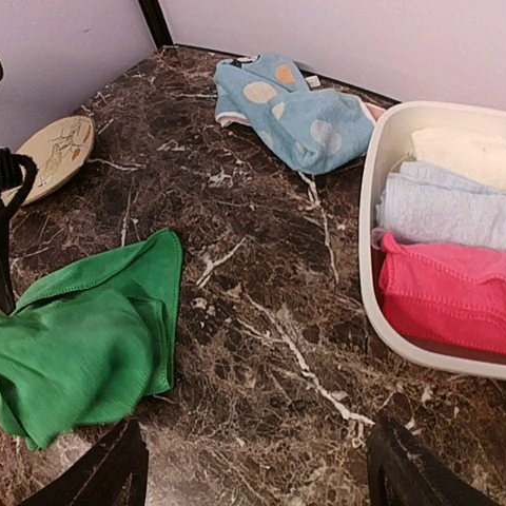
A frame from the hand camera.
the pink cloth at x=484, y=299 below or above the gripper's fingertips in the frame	above
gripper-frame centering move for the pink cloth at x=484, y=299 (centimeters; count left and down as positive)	(-16.7, 4.1)
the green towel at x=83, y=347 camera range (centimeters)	25.3
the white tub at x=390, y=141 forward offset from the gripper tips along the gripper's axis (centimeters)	28.1
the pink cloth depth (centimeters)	22.7
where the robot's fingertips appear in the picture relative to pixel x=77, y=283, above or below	below
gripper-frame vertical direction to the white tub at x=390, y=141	up
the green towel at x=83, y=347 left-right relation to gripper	left
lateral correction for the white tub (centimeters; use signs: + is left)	-13.1
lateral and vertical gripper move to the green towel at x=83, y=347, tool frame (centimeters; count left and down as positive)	(13.5, 8.7)
